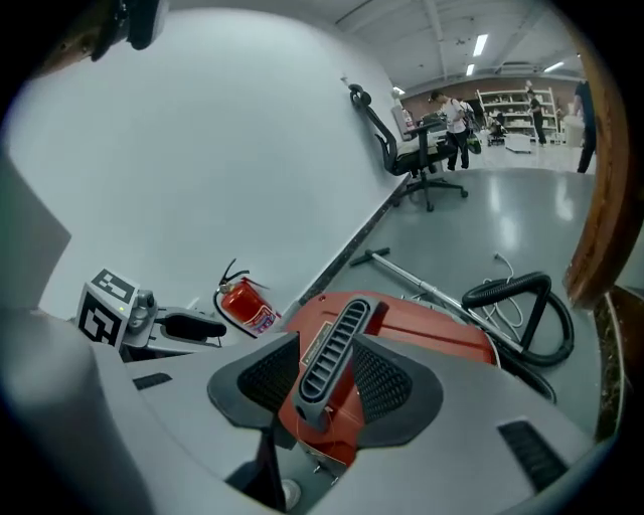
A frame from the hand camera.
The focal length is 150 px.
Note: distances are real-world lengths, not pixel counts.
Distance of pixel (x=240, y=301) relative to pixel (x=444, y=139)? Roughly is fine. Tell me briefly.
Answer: Going straight from pixel (x=444, y=139) to pixel (x=240, y=301) covers 157 cm.
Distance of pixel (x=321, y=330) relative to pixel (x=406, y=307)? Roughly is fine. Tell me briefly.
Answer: Going straight from pixel (x=406, y=307) to pixel (x=321, y=330) covers 11 cm.
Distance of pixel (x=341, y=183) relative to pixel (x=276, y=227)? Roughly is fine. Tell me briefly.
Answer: Going straight from pixel (x=276, y=227) to pixel (x=341, y=183) covers 55 cm.
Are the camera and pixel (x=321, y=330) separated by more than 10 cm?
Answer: yes
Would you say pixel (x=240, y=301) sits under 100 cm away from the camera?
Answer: yes
